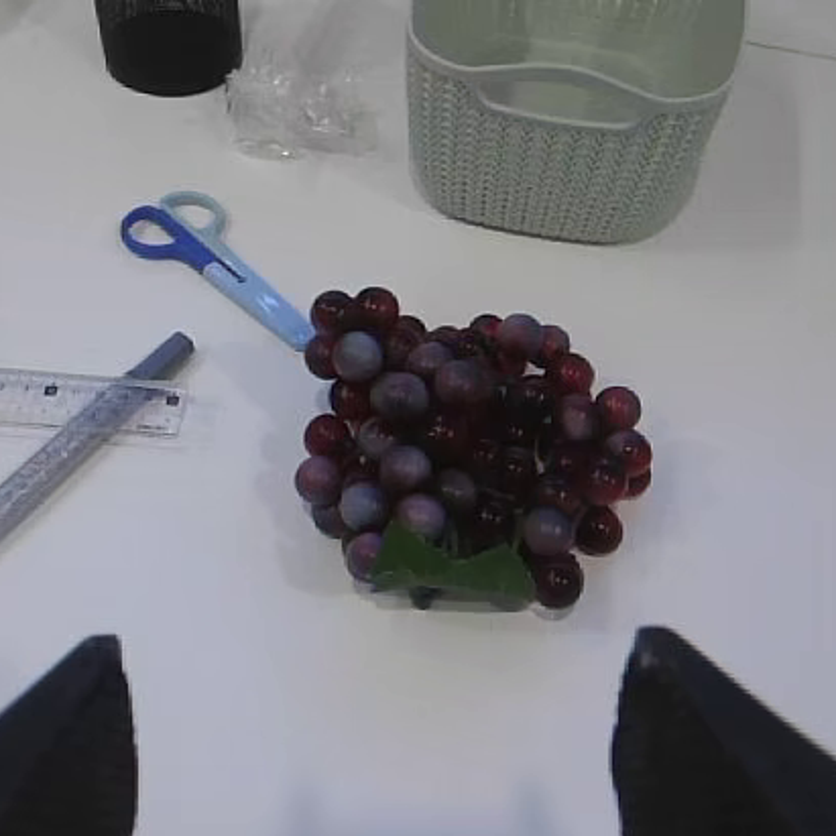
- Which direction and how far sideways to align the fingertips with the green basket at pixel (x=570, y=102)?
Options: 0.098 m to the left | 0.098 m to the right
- 0.098 m to the right
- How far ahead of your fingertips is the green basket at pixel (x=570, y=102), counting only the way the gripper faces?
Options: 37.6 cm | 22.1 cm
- 37.6 cm
